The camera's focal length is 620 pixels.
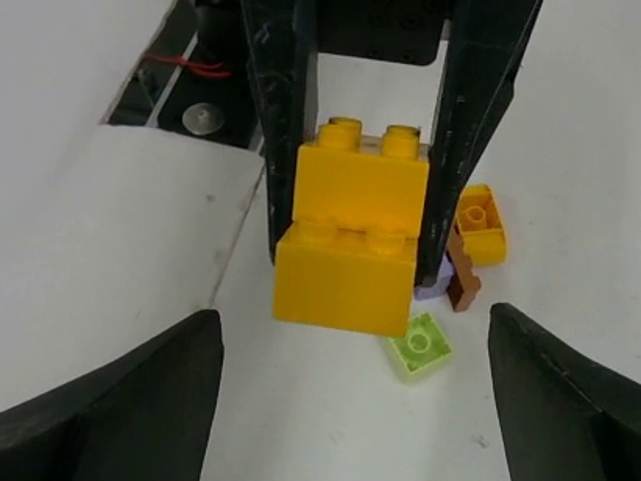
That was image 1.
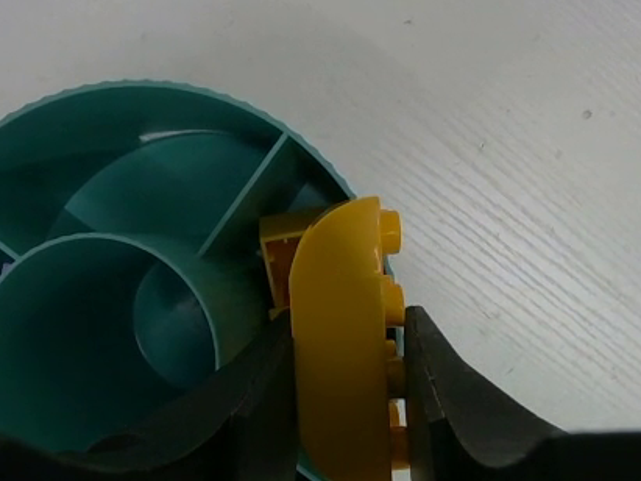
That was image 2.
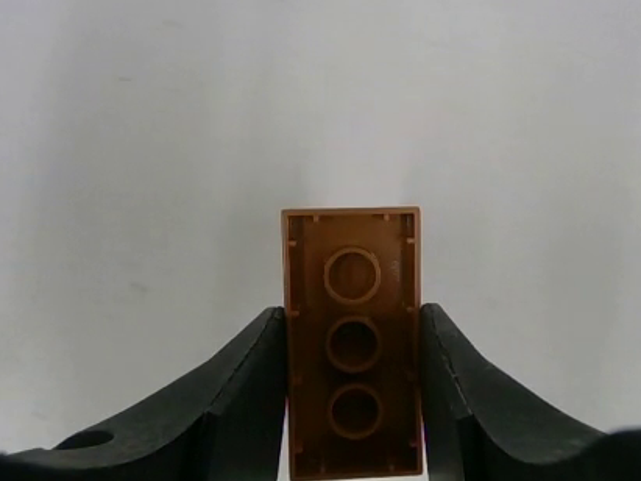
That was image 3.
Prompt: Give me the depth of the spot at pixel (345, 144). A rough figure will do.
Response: ~0.26 meters

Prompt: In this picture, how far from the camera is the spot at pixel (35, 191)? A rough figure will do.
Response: ~0.25 meters

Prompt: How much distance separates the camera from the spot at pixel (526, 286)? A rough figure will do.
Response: ~0.26 meters

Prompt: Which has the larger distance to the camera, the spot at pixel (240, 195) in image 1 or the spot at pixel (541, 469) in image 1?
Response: the spot at pixel (240, 195) in image 1

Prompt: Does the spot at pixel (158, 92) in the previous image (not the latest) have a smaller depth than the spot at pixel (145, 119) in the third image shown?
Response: yes

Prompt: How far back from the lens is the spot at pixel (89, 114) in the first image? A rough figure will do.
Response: ~0.48 meters

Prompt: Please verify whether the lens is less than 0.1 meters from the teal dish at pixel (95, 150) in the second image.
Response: no

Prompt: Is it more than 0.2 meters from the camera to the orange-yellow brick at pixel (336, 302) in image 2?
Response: no

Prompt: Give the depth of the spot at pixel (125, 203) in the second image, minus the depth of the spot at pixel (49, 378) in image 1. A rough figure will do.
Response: -0.13 meters

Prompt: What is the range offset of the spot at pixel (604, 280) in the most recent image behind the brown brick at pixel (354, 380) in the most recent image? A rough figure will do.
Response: ~0.12 meters

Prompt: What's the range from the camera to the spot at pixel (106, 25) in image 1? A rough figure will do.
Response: ~0.53 meters

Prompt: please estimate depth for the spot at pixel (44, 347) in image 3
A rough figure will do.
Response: ~0.24 meters

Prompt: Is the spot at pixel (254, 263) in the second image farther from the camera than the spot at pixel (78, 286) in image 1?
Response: no

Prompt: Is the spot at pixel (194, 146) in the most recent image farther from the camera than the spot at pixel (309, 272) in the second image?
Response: yes

